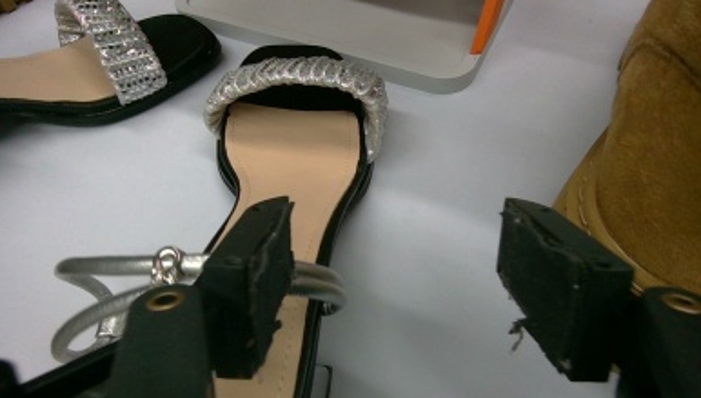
The distance between the lens and the point at x=480, y=204 is 0.197 metres.
The camera sees the point at x=429, y=277 at a depth of 0.178 metres.
Going straight from the point at x=320, y=75 to the point at x=131, y=260 covers 0.122 metres.
The z-distance from the camera to the point at x=572, y=389 is 0.147 metres.
Between the point at x=17, y=106 and the point at x=131, y=260, the one more in the foreground is the point at x=131, y=260.
Straight-line distance, the point at x=572, y=389 to the point at x=17, y=106: 0.322 metres.
In camera coordinates, the point at x=231, y=340 has a depth of 0.072 metres.
In this image, the depth of the point at x=320, y=75 is roughly 0.188 metres.
